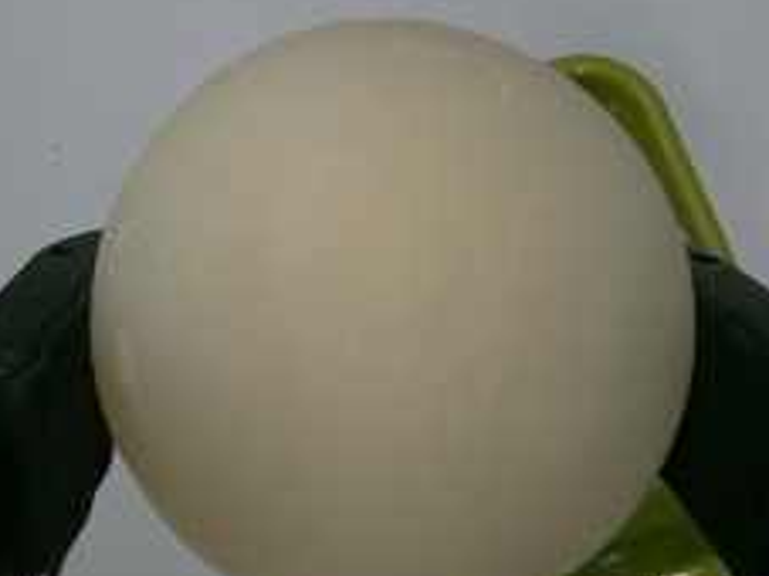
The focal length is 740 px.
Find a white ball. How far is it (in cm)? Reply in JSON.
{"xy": [394, 282], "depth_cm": 6.8}
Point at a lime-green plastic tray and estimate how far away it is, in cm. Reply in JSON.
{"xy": [655, 567], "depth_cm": 16.4}
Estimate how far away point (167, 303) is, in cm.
7.2
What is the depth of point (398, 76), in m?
0.074
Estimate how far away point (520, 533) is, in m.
0.067
